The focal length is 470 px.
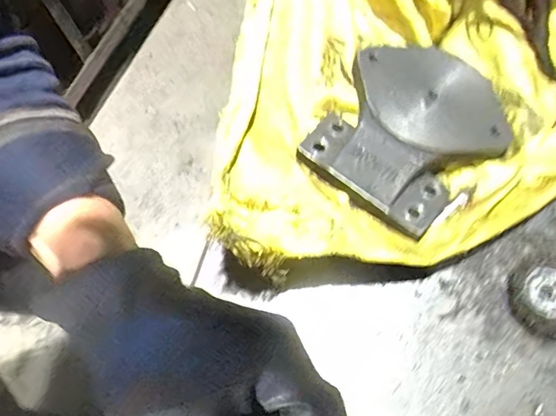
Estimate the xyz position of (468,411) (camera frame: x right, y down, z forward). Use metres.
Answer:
(0.163, 0.174, 0.404)

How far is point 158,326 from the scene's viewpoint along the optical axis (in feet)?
0.641

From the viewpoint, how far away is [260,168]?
1.424 feet

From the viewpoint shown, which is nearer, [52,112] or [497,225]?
[52,112]

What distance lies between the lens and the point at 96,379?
193mm

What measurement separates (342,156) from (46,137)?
0.934ft

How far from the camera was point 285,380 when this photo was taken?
0.644 ft

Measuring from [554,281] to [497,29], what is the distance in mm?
266

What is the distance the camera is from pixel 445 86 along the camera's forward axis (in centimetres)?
47.0

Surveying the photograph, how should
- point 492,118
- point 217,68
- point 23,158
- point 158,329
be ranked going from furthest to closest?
point 217,68
point 492,118
point 23,158
point 158,329

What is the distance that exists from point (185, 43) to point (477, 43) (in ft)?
3.899

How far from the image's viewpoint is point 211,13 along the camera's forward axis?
1606 mm

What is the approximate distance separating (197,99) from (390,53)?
101.3 cm

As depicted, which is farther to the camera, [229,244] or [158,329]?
[229,244]

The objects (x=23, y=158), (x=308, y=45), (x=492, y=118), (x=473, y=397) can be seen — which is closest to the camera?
(x=23, y=158)

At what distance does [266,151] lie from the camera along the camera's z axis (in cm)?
45.9

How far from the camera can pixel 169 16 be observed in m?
1.565

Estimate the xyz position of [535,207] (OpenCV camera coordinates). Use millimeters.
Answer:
(236, 0, 433)

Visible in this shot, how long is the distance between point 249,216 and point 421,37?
0.296 m

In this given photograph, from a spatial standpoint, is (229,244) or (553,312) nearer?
(229,244)

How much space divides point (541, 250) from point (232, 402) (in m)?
0.362

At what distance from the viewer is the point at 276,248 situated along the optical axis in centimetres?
38.3

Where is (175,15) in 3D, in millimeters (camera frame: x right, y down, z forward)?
(-342, -644, 1580)
